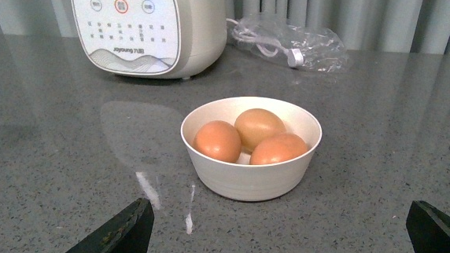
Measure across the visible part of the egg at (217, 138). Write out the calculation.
Real size: about 4.1 cm
Edges: (197, 132), (241, 147)
Apparent size = sqrt((241 - 197)^2 + (147 - 132)^2) = 46 px
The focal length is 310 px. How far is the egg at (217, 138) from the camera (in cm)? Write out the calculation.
Depth = focal length * real size / apparent size = 310 * 4.1 / 46 = 27.6 cm
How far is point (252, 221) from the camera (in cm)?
24.0
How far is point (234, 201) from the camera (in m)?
0.258
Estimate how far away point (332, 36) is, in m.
0.555
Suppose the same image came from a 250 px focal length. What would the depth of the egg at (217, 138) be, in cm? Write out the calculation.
Depth = focal length * real size / apparent size = 250 * 4.1 / 46 = 22.3 cm
